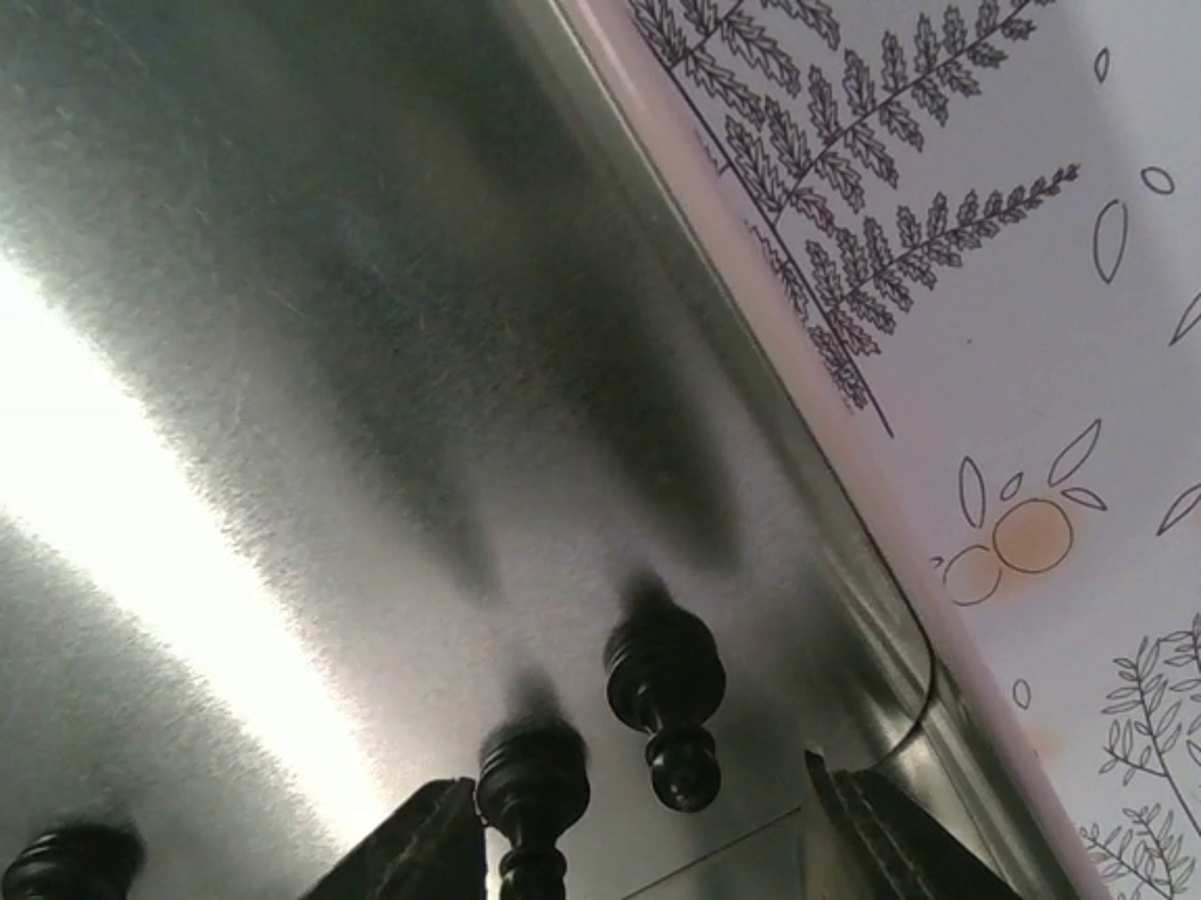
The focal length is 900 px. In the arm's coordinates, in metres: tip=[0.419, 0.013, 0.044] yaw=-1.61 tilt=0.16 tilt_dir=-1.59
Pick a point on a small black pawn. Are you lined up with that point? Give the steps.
Small black pawn: pixel (65, 880)
Going straight down, the gripper lands at: (644, 735)
Gap right in the image ~ -0.079 m
Gap up in the image ~ -0.025 m
Image right, in the arm's axes = (cos(yaw), sin(yaw)) = (cos(-1.61), sin(-1.61)) = (-0.039, -0.999)
Image up, in the arm's axes = (-sin(yaw), cos(yaw)) = (0.999, -0.039)
Move = gap right * image right + gap up * image up = -0.079 * (-0.039, -0.999) + (-0.025) * (0.999, -0.039) = (-0.022, 0.080) m
Target = tip + move = (0.419, 0.013) + (-0.022, 0.080) = (0.397, 0.093) m
Distance to move = sqrt((-0.022)**2 + 0.080**2) = 0.083 m
Lined up (within 0.02 m)? 0.083 >= 0.02, so no
